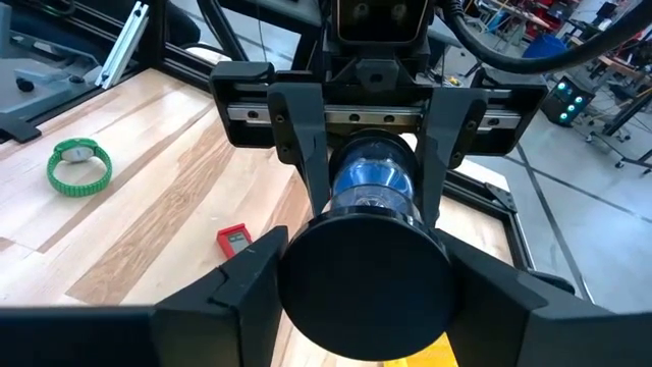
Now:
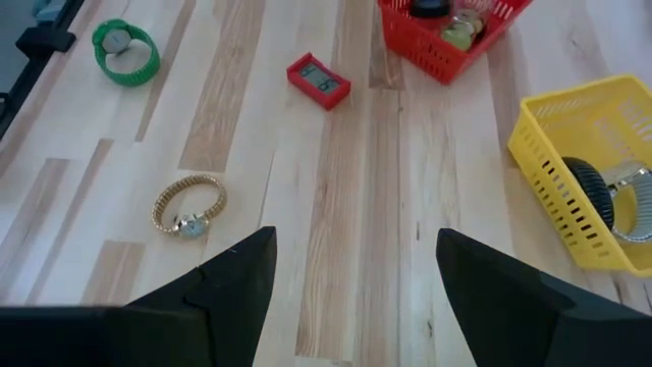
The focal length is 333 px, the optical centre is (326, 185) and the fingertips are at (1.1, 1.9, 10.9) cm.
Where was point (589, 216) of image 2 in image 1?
out of view
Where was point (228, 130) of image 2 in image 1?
[138, 270]
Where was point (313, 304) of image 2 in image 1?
out of view
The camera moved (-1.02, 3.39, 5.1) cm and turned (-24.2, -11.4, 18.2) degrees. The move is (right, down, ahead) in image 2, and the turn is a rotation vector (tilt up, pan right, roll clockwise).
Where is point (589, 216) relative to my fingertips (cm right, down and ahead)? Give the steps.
In image 1: out of view, so can't triangulate
Depth by eye ≈ 23.8 cm
Right of the camera ≈ 19.1 cm
Down from the camera ≈ 2.2 cm
Offset = (right, down, depth) - fingertips = (19.1, 2.2, 23.8) - (1.1, 1.9, 10.9) = (18.0, 0.3, 12.9) cm
Between the fingers? no
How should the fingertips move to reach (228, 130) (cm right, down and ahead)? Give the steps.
In image 1: (138, 270)
Lens distortion: small
With the camera's turn undone = (138, 270) rotated by (24.2, 11.4, -18.2) degrees = (233, 166)
Parallax in y = 166 - 130 = 36 px
Pixels from centre = 166 - 185 = -19 px
Depth = (focal length · move down - pixels from centre · move ahead) / parallax = (333 · 3.39 - (-19) · 5.1) / 36 = (1128.87 - (-96.9)) / 36 = 1225.77 / 36 = 34.0 cm
Right of the camera = (x - centre x) · depth / focal length = (228 - 326) · 34.0 / 333 = -10.0 cm
Down from the camera = (y - centre y) · depth / focal length = (130 - 185) · 34.0 / 333 = -5.6 cm
Offset = (right, down, depth) - fingertips = (-10.0, -5.6, 34.0) - (1.1, 1.9, 10.9) = (-11.1, -7.5, 23.1) cm
Between the fingers? no
